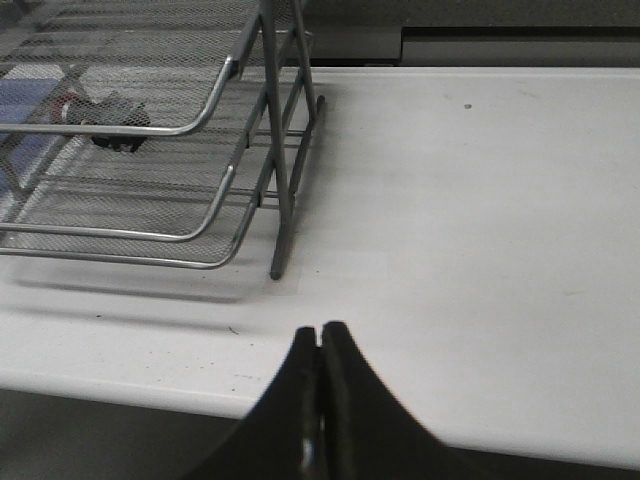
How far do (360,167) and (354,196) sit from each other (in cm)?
4.5

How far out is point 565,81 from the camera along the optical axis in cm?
59.7

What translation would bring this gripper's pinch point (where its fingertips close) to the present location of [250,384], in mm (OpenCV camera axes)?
(-51, 81, 242)

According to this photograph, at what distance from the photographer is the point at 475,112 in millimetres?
567

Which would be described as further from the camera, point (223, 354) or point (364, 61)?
point (364, 61)

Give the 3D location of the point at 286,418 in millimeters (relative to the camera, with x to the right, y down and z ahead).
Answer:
(-5, 29, 75)

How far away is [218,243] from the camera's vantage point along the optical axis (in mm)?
405

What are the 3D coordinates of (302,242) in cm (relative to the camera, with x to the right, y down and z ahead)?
(-1.3, 1.3, 44.9)

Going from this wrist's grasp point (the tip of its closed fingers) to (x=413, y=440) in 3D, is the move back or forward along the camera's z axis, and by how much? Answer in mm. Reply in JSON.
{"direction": "back", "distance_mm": 49}

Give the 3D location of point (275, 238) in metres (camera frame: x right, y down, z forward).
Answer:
(-0.038, 0.009, 0.455)

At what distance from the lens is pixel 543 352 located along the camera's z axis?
36.1 centimetres

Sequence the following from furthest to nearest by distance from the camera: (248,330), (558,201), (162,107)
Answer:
(558,201)
(248,330)
(162,107)

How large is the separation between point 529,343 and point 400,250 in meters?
0.126

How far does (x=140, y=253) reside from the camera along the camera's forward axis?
42.5 centimetres

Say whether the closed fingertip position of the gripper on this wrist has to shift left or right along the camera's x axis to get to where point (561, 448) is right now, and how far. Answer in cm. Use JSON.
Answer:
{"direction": "right", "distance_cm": 15.3}

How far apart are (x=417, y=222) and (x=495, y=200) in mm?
80

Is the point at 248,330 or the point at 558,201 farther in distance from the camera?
the point at 558,201

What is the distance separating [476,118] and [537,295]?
0.795ft

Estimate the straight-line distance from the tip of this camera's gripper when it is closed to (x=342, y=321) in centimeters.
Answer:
27.4

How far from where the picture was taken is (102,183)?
1.689 ft

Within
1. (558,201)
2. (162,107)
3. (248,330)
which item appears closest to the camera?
(162,107)

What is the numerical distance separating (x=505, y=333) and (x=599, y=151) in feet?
0.834

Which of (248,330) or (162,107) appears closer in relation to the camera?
(162,107)

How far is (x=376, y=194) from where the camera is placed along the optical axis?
19.17 inches

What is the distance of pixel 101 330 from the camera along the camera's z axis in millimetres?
398

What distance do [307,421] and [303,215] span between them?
0.401m

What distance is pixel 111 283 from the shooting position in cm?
43.1
